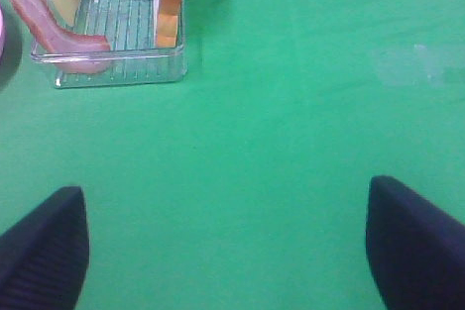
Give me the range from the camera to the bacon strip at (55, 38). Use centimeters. Around 45.7 centimeters.
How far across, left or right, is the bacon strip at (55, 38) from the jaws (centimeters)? Probably 14.5 centimeters left.
